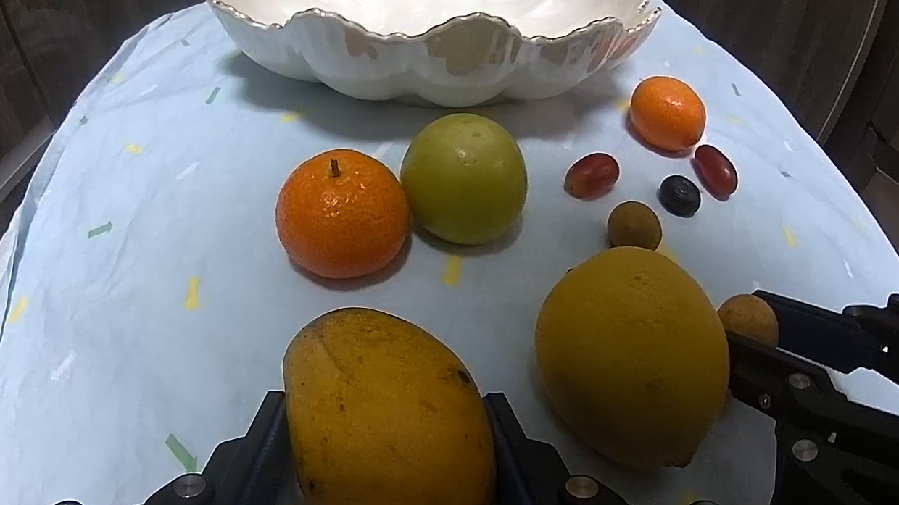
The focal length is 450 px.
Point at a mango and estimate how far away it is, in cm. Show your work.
Pixel: (383, 409)
Edges: (293, 454), (489, 424)
Span in pixels = sqrt((489 - 293)^2 + (454 - 424)^2) = 198 px
True span ≈ 4.4 cm
Depth = focal length * true span / span in pixels = 450 * 4.4 / 198 = 10.0 cm
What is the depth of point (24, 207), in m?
0.18
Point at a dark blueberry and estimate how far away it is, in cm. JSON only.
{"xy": [678, 193], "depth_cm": 17.0}
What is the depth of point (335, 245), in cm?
14.0
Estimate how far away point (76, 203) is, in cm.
18.9
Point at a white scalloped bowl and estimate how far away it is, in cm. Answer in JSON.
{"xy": [468, 17], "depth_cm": 13.8}
